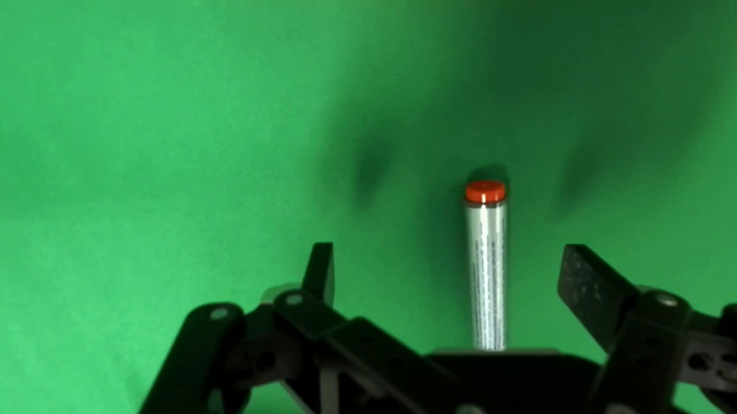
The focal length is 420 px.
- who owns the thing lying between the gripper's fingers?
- can't tell from the photo
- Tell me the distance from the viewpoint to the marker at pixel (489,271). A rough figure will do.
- Roughly 20cm
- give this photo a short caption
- gripper over a silver, red-tipped cylinder
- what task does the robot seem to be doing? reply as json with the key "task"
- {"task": "reaching to grasp a silver marker-like object with a red end"}
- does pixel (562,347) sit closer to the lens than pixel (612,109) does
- No
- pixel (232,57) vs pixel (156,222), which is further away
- Pixel (156,222)
